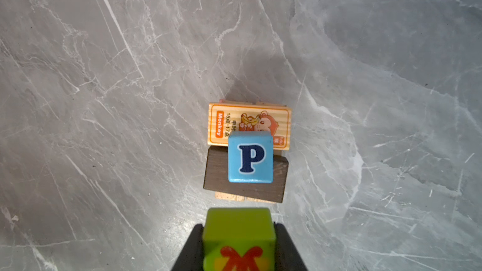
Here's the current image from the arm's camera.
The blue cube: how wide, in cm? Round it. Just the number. 3
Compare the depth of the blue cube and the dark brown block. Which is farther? dark brown block
